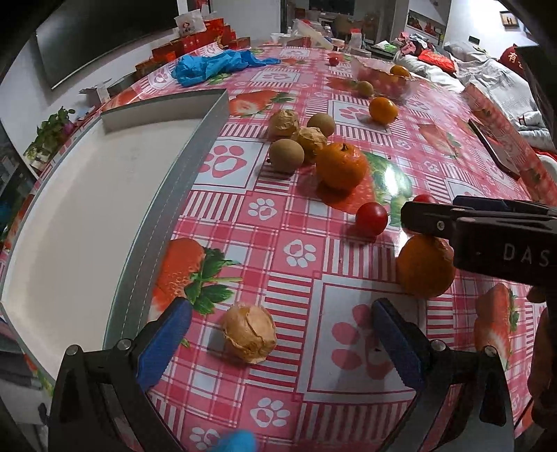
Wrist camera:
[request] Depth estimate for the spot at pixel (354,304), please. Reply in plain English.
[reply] The distance from the camera to the spot at pixel (354,304) is 0.112 m.
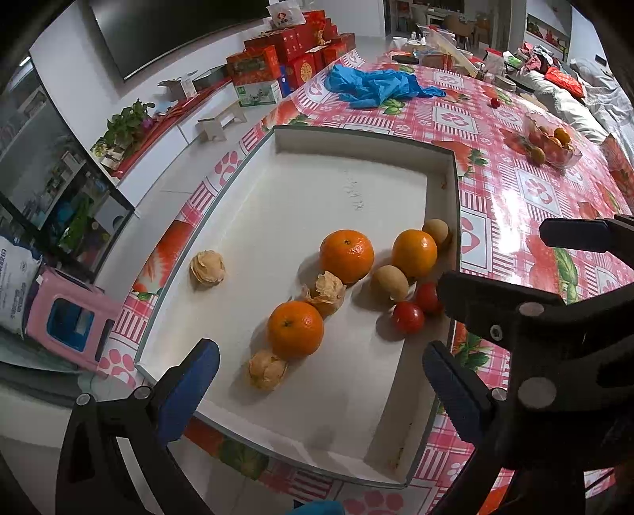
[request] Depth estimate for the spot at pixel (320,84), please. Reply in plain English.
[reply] The distance from the camera to the spot at pixel (320,84) is 0.349 m.
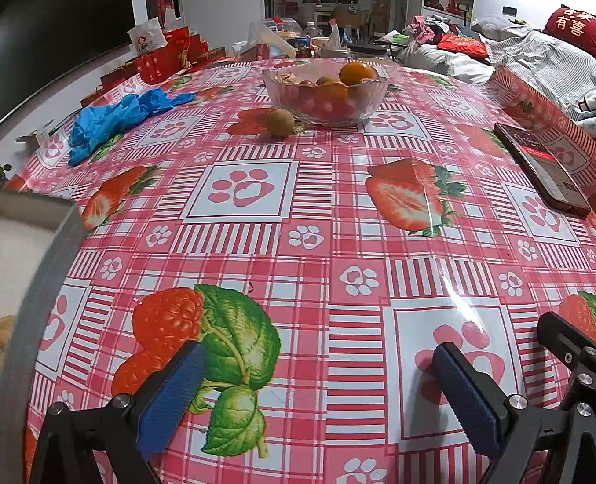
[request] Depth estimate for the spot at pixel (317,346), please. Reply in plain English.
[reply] The distance from the camera to the spot at pixel (317,346) is 0.112 m.
